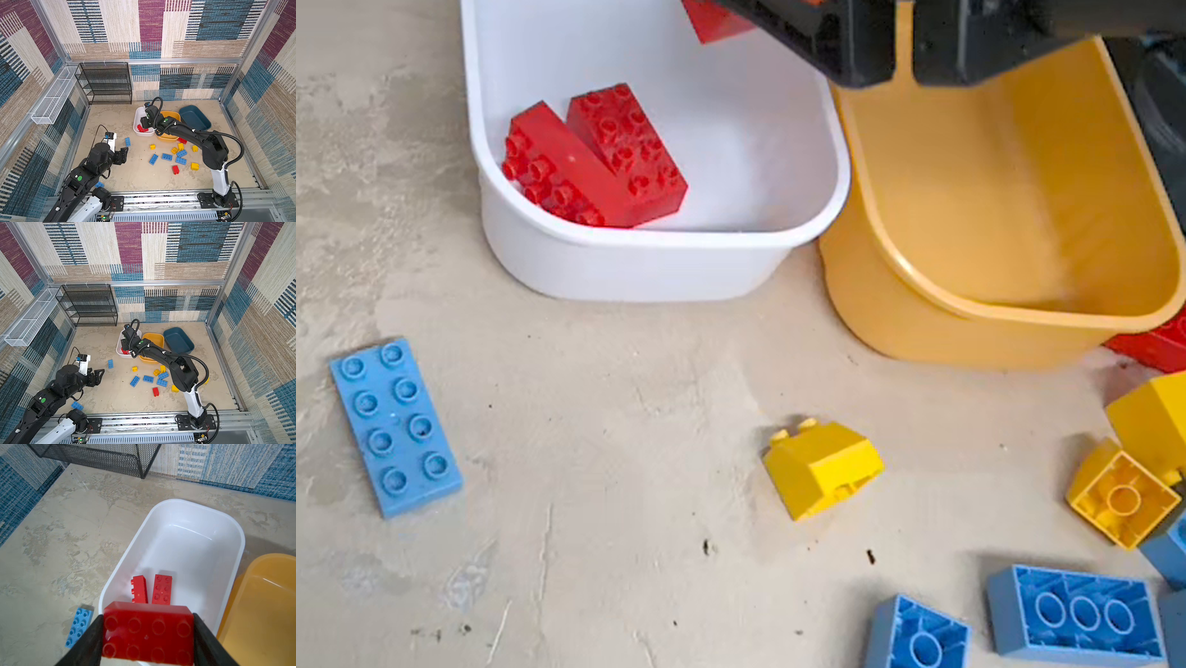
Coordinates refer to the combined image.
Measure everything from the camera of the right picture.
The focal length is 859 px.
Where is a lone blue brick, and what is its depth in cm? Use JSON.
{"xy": [398, 427], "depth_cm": 33.5}
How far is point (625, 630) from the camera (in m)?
0.329
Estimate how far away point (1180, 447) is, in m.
0.394
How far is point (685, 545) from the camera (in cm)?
34.9
